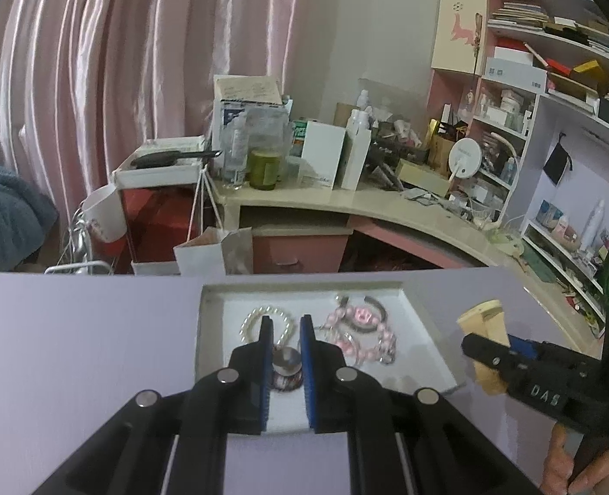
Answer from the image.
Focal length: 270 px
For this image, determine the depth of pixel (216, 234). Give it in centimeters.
62.1 centimeters
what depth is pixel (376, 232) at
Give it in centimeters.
76.2 centimeters
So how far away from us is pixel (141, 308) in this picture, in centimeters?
28.9 centimeters
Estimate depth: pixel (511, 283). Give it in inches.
20.2 inches
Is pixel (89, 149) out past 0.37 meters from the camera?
Yep
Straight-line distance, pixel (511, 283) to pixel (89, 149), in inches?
51.7 inches
